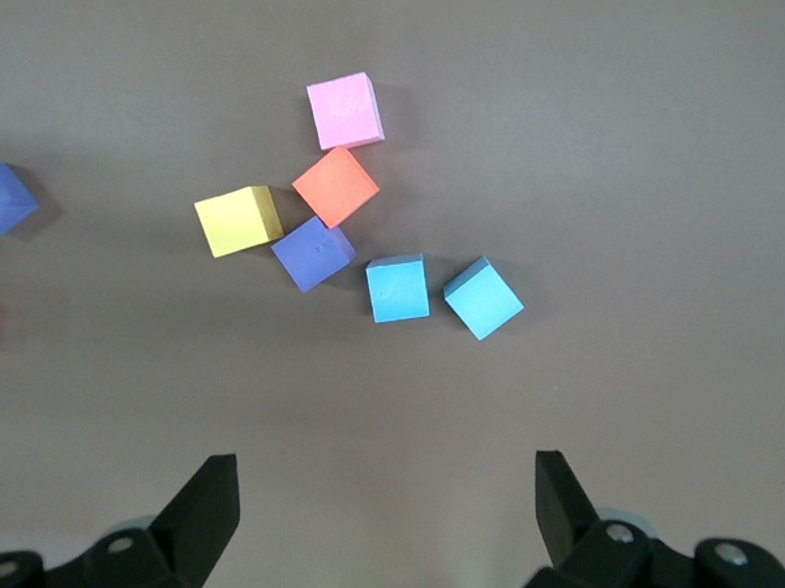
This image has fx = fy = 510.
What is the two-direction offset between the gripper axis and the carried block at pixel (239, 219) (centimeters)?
17cm left and 8cm up
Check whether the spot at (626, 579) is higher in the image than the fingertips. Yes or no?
No
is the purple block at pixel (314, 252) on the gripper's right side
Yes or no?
No
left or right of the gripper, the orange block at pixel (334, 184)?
Left
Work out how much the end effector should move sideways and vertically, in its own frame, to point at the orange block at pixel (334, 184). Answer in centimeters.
7cm left and 11cm up
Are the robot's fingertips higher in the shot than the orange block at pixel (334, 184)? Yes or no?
No
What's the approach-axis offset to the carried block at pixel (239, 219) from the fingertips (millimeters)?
About 369mm
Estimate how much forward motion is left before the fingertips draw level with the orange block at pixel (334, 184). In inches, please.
About 14in
